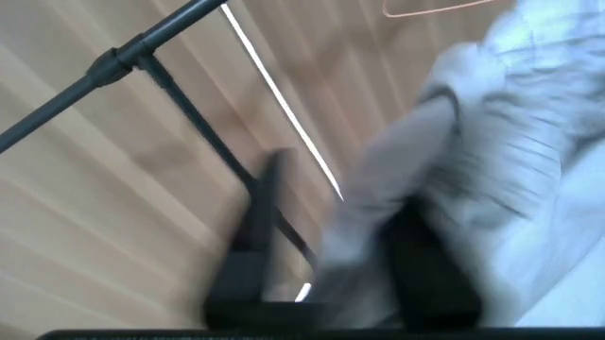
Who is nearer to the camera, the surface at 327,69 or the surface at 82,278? The surface at 327,69 is in front.
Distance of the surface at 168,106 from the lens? Roughly 0.615 m from the viewpoint.
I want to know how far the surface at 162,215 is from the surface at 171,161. Approximately 0.161 m.
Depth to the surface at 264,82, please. I'd say 0.614 m.
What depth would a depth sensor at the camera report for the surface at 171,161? 0.676 m, roughly.
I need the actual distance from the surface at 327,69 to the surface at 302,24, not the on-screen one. Estimated: 0.101 m.
